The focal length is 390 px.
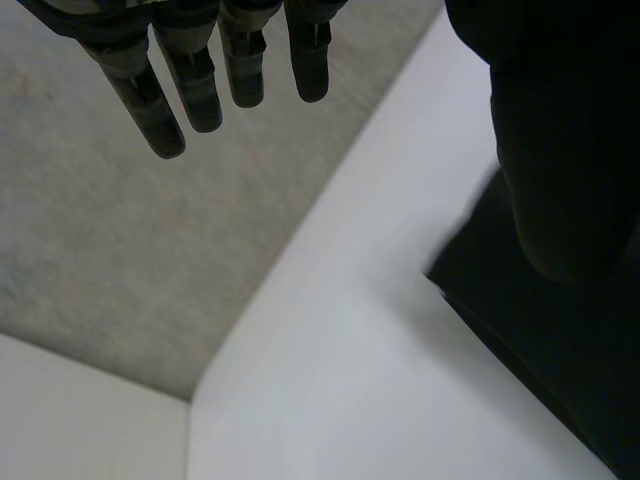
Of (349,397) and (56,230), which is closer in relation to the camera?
(349,397)

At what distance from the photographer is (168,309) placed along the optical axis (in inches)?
23.86

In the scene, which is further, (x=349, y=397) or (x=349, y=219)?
(x=349, y=219)

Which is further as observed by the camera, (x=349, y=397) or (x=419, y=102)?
(x=419, y=102)

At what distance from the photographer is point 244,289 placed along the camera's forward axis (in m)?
0.630

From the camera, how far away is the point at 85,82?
49.6 cm

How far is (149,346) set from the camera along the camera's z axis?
61.4 cm

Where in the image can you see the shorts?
(540,350)

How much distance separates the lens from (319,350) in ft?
1.280

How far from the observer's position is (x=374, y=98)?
60.4 cm

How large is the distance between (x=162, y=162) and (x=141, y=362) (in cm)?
31.6

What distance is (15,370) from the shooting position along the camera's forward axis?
51.2cm

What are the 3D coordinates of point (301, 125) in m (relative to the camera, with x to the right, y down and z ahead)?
(-0.029, -0.176, 0.585)

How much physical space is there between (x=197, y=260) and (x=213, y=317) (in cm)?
9.9

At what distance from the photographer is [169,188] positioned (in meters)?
0.558

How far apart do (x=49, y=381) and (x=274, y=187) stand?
1.343 ft

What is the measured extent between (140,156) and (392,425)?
1.541 feet

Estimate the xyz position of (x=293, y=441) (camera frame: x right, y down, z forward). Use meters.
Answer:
(-0.024, 0.175, 0.345)
